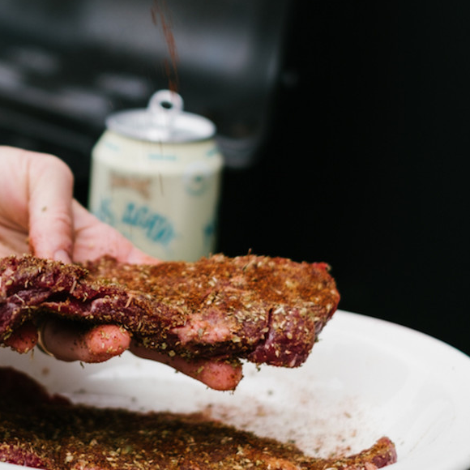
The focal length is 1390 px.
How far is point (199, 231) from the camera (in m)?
0.720
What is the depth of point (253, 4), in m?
0.853
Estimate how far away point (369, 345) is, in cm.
59.6
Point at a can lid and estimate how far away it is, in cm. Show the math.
Position in the image: (161, 121)
Edge pixels: (107, 118), (214, 124)
Size in pixels = √((214 − 107)² + (124 − 118)²) = 107 px
Actual size ≈ 5.6 cm
Depth = focal length × actual size / size in pixels = 1390 × 5.6 / 107 = 72.7 cm
